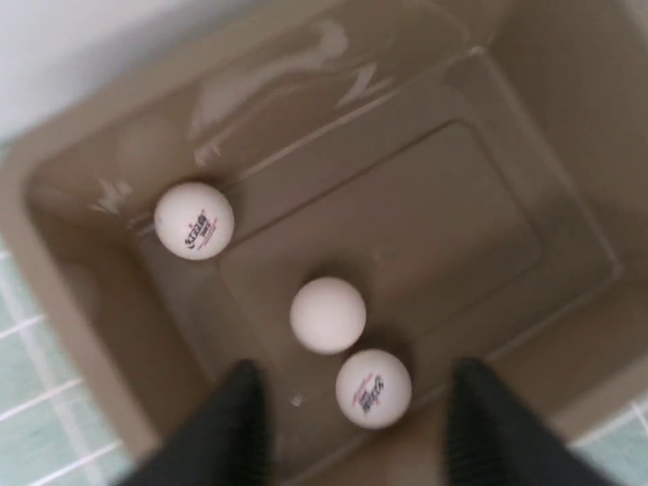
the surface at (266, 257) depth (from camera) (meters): 0.34
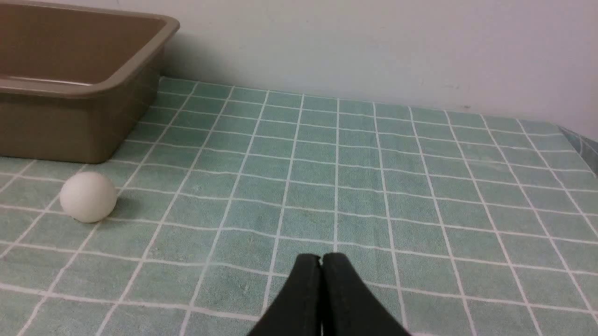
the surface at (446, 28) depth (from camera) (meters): 0.52
